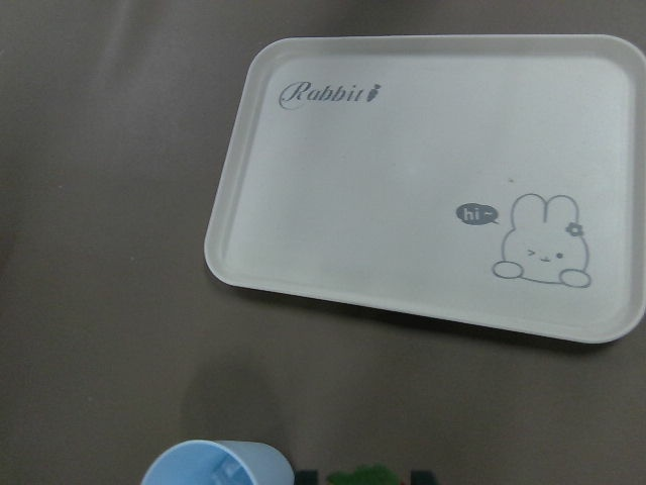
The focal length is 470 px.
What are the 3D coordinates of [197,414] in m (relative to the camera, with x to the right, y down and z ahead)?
(-0.094, 0.129, 0.347)

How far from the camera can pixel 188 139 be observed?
1.383ft

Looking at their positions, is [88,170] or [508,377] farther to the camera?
[88,170]

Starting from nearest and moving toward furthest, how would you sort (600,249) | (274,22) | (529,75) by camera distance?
1. (600,249)
2. (529,75)
3. (274,22)

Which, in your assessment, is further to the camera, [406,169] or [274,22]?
[274,22]

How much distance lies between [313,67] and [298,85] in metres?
0.02

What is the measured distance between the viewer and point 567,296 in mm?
302

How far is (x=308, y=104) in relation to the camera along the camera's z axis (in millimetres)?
396

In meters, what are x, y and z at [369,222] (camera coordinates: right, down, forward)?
(0.034, -0.014, 0.352)

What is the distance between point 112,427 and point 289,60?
337mm

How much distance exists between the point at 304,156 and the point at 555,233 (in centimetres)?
19.7

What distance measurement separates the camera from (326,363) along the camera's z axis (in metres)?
0.33

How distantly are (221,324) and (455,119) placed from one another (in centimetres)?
23.9

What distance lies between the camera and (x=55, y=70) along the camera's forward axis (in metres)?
0.49

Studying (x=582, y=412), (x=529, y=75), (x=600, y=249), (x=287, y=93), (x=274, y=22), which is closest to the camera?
(x=582, y=412)

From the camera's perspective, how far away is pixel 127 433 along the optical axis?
1.173 ft

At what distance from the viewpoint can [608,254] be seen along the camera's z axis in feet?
0.99

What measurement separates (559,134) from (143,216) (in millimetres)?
340

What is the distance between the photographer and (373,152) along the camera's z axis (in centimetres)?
36.8

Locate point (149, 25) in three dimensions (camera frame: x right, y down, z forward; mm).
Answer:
(-178, -219, 475)

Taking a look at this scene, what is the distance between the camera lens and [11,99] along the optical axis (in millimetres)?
500

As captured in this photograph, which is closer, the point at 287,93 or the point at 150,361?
the point at 150,361
